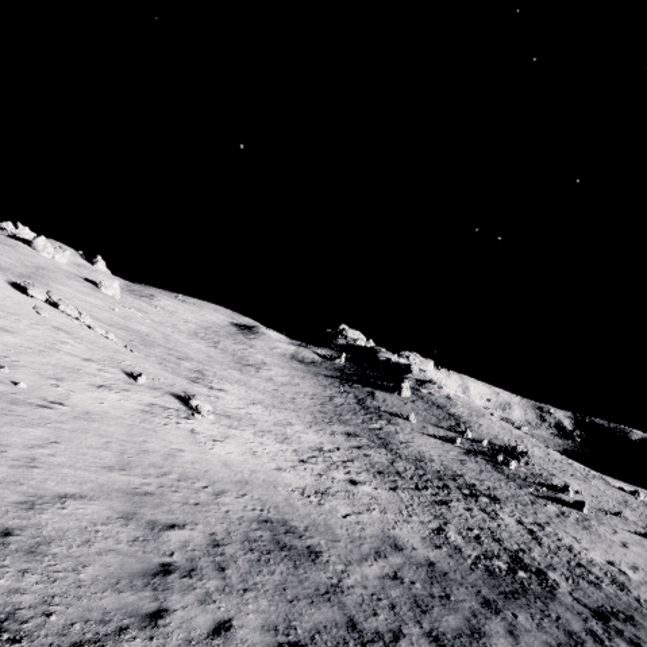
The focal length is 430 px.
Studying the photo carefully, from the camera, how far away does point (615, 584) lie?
1974cm

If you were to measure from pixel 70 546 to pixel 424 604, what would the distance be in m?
8.77

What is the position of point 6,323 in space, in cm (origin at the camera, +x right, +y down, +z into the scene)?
(-1425, 7, 2051)

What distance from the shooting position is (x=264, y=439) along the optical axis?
84.8ft

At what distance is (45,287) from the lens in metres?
44.9

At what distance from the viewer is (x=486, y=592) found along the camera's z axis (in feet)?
45.9

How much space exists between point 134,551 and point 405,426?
5248cm

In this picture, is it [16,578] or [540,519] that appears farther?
[540,519]

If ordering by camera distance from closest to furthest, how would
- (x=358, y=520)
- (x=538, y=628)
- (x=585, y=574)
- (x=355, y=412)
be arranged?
1. (x=538, y=628)
2. (x=358, y=520)
3. (x=585, y=574)
4. (x=355, y=412)

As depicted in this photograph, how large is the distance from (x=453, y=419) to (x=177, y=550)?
66.6m

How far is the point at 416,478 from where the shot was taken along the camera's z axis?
100 feet

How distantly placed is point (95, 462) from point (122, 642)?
774 centimetres

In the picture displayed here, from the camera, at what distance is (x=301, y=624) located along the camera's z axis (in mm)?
8399

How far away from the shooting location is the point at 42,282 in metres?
46.1

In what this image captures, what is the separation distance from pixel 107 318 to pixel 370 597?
42.5 m

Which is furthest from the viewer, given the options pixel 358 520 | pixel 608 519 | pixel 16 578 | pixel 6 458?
pixel 608 519

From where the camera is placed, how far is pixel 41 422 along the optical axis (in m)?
14.0

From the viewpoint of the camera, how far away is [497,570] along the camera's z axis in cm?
1672

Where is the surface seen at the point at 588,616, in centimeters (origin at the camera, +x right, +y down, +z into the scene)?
(919, 1019, 1436)

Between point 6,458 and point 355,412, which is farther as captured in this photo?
point 355,412

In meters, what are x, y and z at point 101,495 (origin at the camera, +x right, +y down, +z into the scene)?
(-5.53, 4.36, 11.26)

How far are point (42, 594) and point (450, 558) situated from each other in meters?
14.4

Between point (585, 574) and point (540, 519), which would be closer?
point (585, 574)
